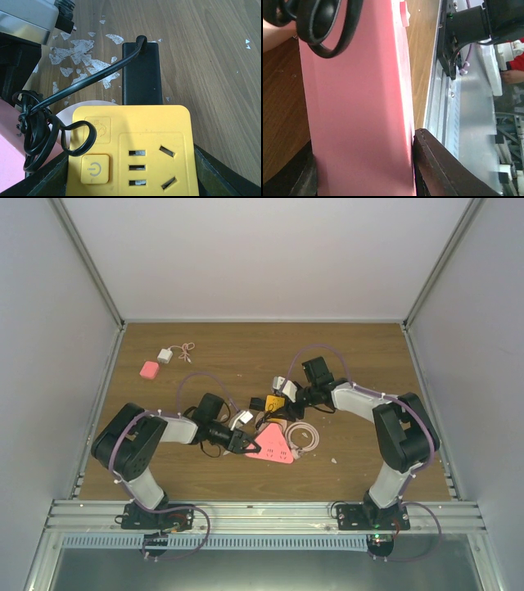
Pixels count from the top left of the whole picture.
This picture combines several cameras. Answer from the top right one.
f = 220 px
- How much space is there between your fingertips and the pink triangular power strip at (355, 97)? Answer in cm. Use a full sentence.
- The Euclidean distance from the gripper fingertips to the pink triangular power strip at (355, 97) is 4cm.
